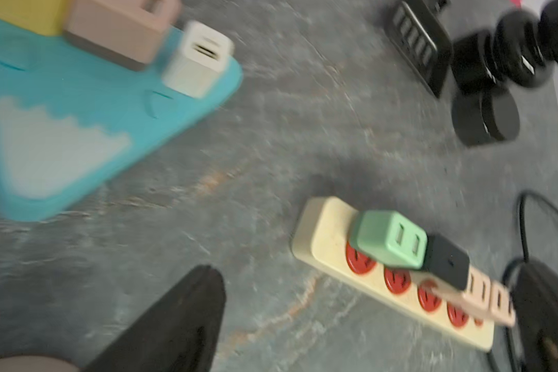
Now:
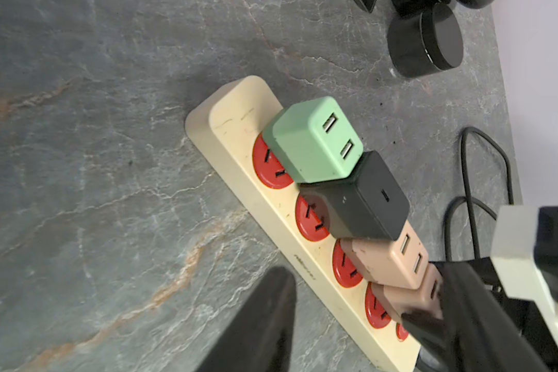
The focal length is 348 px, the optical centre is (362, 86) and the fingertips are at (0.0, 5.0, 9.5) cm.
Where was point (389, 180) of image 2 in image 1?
[452, 250]
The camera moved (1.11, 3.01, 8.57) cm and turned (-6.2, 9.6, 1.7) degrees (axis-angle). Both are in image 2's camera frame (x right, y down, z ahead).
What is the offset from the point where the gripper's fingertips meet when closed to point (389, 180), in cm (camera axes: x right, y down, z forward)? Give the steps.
In image 1: (452, 250)
Lens distortion: small, but non-square pixels can throw off triangulation
Estimated depth ≈ 20.4 cm
Right of the camera ≈ 1.5 cm
Down from the camera ≈ 5.2 cm
From the fingertips = (right, down, depth) − fingertips = (1.5, 5.2, 20.4) − (0.0, 5.0, 9.5) = (1.5, 0.2, 10.9) cm
Is that point where the fingertips would close? no
